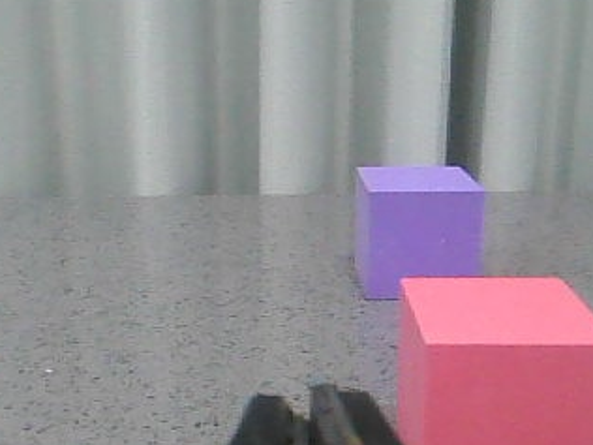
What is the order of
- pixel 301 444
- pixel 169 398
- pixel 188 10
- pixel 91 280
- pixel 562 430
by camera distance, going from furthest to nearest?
pixel 188 10 → pixel 91 280 → pixel 169 398 → pixel 562 430 → pixel 301 444

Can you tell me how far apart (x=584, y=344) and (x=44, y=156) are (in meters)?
0.535

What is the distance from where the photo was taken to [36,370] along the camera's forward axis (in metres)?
0.408

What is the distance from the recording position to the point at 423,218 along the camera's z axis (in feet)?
1.575

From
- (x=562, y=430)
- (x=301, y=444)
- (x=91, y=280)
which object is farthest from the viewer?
(x=91, y=280)

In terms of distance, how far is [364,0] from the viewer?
2.311ft

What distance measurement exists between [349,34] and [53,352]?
1.251 ft

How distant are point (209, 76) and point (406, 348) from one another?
438 mm

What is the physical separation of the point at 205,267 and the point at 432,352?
0.280 meters

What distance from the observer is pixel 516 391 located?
11.31 inches

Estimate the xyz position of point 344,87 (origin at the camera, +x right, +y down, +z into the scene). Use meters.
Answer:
(0.037, -0.105, 0.721)

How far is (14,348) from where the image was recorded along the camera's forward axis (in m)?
0.431

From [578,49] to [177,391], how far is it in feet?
1.604

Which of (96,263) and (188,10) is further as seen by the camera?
(188,10)

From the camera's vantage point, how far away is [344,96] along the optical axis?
0.723 m

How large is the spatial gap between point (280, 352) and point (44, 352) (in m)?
0.110

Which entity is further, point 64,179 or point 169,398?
point 64,179

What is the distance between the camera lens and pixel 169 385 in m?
0.393

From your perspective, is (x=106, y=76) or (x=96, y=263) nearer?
(x=96, y=263)

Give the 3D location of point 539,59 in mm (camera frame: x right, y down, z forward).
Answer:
(188, -126, 715)

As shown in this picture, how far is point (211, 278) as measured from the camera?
527mm

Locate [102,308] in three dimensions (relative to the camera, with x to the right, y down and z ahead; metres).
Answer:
(-0.102, 0.045, 0.482)

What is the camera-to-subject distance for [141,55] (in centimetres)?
68.3
